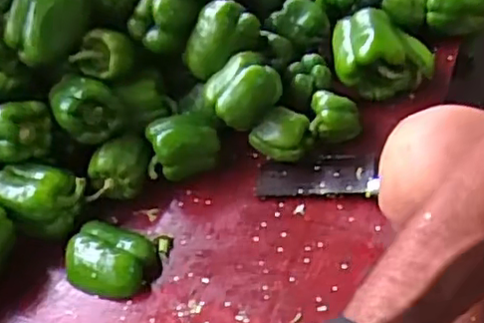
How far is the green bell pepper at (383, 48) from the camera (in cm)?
80.5
